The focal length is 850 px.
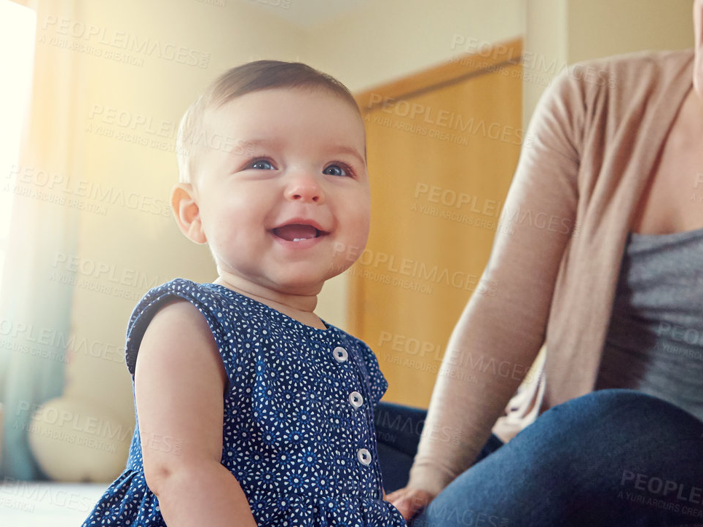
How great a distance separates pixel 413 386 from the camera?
10.2 ft

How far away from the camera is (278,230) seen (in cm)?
71

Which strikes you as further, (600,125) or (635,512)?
(600,125)

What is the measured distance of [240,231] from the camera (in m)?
0.70

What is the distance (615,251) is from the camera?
1.18 meters

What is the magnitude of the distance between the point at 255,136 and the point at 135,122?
3.11 metres

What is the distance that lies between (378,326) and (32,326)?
4.66ft

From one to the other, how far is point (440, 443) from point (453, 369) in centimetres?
10

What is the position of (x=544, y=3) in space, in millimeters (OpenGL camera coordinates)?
(592, 794, -2639)

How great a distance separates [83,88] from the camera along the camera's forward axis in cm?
366

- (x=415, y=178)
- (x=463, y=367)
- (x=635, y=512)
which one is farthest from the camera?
(x=415, y=178)

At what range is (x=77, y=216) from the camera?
3.61 metres

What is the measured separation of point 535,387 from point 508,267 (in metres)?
0.21

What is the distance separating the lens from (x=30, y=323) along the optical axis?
139 inches

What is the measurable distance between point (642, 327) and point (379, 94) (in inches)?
82.9

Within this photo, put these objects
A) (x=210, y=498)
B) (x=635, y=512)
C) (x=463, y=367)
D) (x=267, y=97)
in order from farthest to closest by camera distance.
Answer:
1. (x=463, y=367)
2. (x=635, y=512)
3. (x=267, y=97)
4. (x=210, y=498)

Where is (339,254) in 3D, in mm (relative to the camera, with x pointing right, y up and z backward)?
(-10, 7, -720)

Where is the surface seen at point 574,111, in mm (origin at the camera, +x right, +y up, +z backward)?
(336, 227, -1287)

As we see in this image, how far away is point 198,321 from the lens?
647mm

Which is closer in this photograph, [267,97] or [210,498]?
[210,498]

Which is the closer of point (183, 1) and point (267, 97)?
point (267, 97)

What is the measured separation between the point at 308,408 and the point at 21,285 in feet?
10.2

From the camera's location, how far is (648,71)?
129cm
